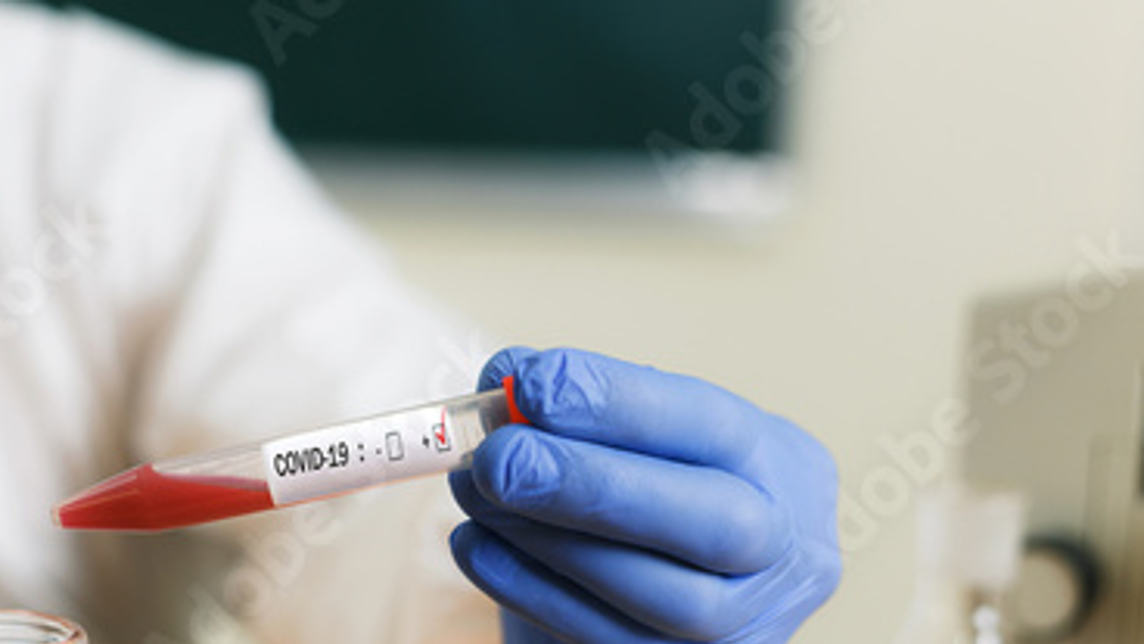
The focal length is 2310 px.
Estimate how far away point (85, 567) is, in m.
0.997
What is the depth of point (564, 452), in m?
0.568
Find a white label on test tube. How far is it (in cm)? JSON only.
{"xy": [362, 455], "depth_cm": 54.5}
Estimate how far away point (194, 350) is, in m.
0.935
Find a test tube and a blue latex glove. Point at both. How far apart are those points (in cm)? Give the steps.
Test tube: at (296, 465), depth ≈ 54.1 cm
Blue latex glove: at (641, 536), depth ≈ 58.9 cm
Gap across the image ≈ 8.8 cm
Depth gap = 58.9 - 54.1 = 4.8 cm
Distance = √(gap across the image² + depth gap²) = √(8.8² + 4.8²) = 10.0 cm
